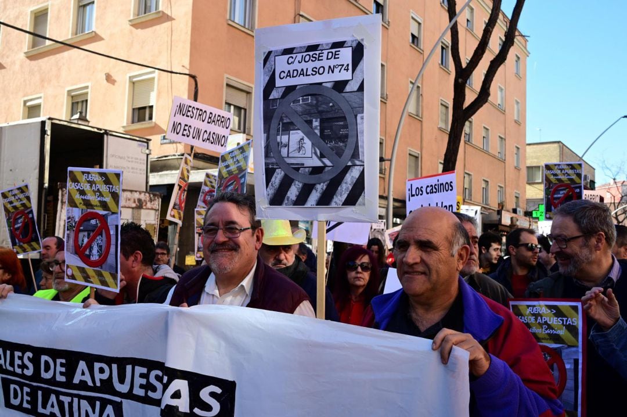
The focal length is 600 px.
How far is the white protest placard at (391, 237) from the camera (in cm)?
864.1
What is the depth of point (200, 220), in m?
7.672
